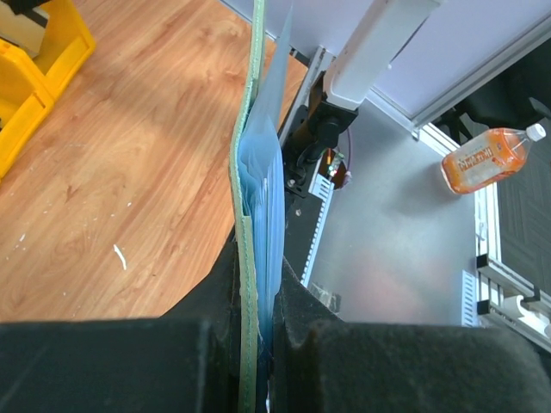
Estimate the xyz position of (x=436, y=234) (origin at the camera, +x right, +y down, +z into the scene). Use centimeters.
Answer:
(33.5, 5.8, 78.3)

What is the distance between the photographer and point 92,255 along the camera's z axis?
1.405ft

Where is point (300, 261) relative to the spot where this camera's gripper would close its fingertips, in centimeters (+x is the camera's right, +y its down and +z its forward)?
(4.4, 6.5, 42.4)

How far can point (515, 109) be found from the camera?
2.208m

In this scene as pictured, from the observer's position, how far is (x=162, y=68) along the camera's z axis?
23.42 inches

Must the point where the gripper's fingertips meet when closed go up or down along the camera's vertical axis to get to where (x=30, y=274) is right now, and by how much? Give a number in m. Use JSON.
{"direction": "down", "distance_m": 0.054}

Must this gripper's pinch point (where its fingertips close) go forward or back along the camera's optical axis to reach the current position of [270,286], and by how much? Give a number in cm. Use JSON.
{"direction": "back", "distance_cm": 5.0}

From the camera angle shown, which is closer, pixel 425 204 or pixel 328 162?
pixel 328 162

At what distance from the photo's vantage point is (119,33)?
581mm

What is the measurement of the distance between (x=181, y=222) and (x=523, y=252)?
2900 millimetres

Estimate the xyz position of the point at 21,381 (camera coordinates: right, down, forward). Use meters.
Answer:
(-0.021, 0.015, 0.030)

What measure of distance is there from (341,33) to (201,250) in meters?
0.594

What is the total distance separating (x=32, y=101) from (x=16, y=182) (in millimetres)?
97

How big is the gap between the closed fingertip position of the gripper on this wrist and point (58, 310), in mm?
344

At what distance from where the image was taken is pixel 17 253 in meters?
0.391

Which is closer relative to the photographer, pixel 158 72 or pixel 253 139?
pixel 253 139

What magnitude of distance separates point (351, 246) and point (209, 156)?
0.935 ft

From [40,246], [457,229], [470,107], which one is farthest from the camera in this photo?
[470,107]

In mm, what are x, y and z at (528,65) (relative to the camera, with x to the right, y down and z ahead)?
(1496, -834, 2246)

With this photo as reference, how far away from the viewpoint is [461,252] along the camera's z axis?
79.9cm

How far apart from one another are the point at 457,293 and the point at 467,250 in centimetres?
12.0

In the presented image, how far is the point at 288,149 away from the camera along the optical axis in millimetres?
649

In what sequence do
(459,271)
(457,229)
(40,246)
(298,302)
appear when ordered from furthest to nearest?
(457,229), (459,271), (40,246), (298,302)

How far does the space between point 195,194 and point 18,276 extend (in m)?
0.236

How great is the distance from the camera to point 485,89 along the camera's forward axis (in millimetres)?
2226

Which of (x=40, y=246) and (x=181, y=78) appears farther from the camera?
(x=181, y=78)

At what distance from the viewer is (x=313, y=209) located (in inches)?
24.84
